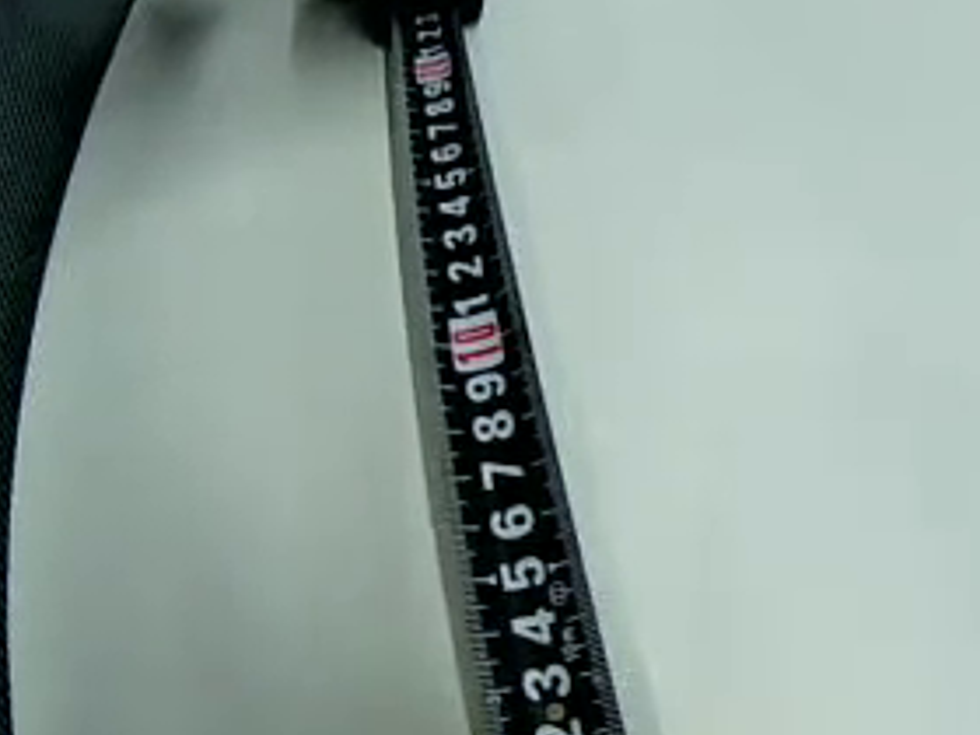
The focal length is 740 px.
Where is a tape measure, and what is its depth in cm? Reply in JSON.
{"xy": [533, 663], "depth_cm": 12.4}
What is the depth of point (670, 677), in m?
0.14
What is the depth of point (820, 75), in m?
0.21
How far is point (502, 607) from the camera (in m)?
0.13
